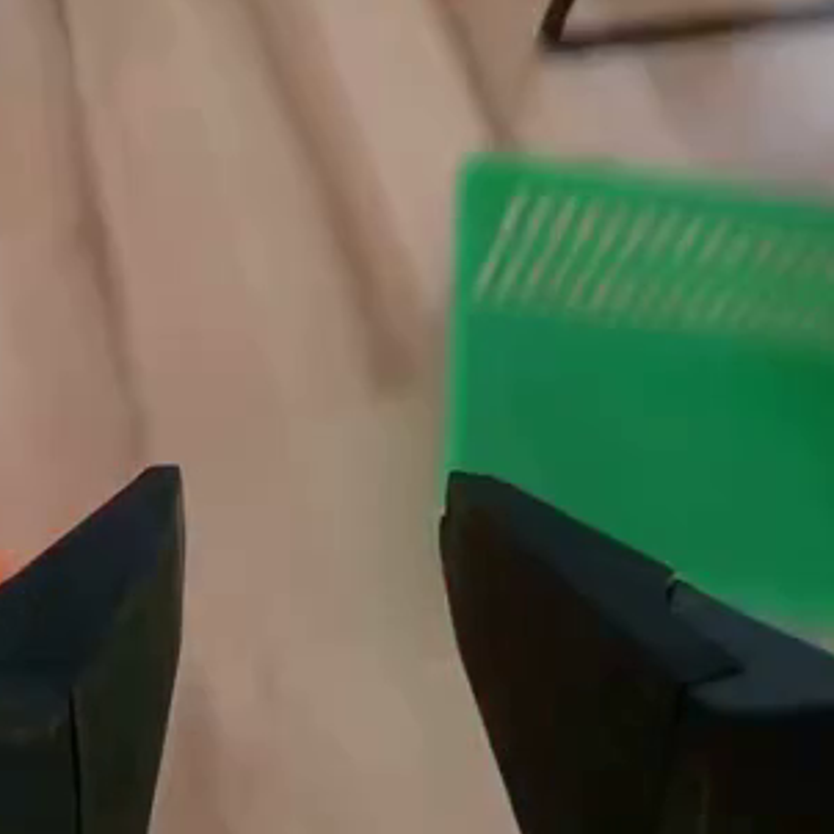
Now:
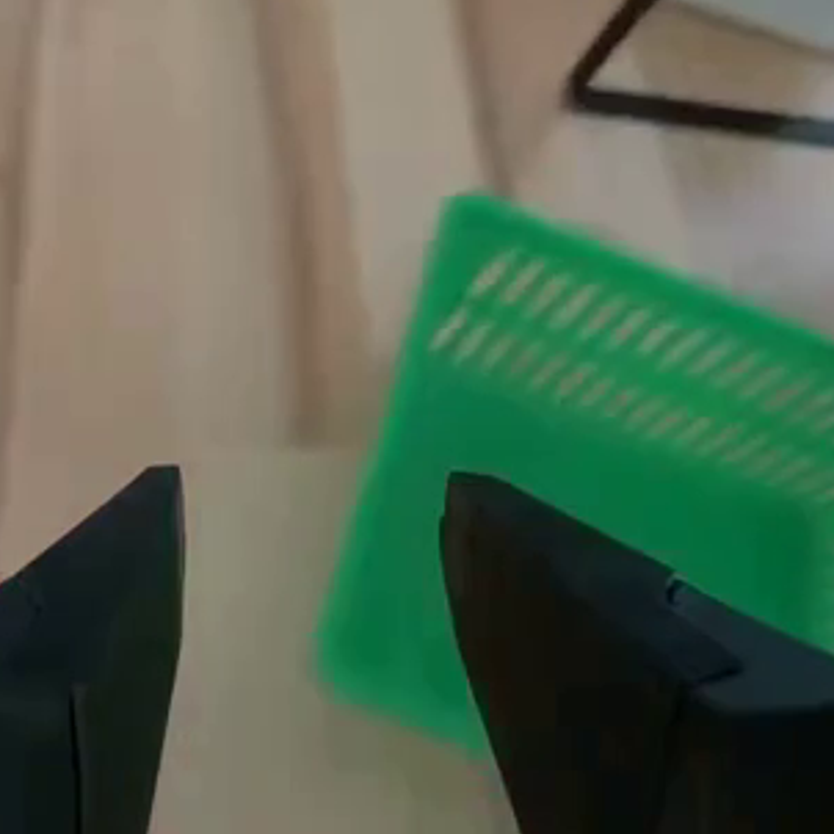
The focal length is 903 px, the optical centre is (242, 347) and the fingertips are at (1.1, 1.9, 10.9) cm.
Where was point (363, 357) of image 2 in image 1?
[420, 312]
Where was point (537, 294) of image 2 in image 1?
[552, 227]
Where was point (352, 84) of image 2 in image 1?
[354, 83]
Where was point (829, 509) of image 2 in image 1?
out of view
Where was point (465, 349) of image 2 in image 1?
[504, 287]
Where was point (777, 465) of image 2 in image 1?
[796, 320]
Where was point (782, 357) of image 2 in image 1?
[773, 227]
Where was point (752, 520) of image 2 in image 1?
[787, 373]
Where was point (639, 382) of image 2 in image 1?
[660, 278]
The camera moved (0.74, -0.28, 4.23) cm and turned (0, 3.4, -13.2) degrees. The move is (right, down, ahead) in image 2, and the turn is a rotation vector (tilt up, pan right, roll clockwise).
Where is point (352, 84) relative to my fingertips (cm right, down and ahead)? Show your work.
Same point in image 1: (354, 83)
Lens distortion: small
Without the rotation = (354, 83) rotated by (0, -3.4, 13.2) degrees = (357, 111)
Shift in y = 111 - 84 = 27 px
Pixels from centre = 111 - 347 = -236 px
Depth = (focal length * move down - pixels from centre * move ahead) / shift = (903 * (-0.28) - (-236) * 4.23) / 27 = (-252.84 - (-998.28)) / 27 = 745.44 / 27 = 27.6 cm
Right of the camera = (x - centre x) * depth / focal length = (352 - 242) * 27.6 / 903 = 3.4 cm
Down from the camera = (y - centre y) * depth / focal length = (84 - 347) * 27.6 / 903 = -8.0 cm
Offset = (right, down, depth) - fingertips = (3.4, -8.0, 27.6) - (1.1, 1.9, 10.9) = (2.3, -9.9, 16.7) cm
If I closed now, would that point be between the fingertips? no
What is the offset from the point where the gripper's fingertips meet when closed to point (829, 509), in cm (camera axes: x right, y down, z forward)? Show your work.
Same point in image 1: out of view, so can't triangulate
Estimated depth ~ 23.6 cm
Right of the camera ~ 15.5 cm
Down from the camera ~ 4.3 cm
Offset = (right, down, depth) - fingertips = (15.5, 4.3, 23.6) - (1.1, 1.9, 10.9) = (14.4, 2.4, 12.7) cm
If I closed now, would that point be between the fingertips? no
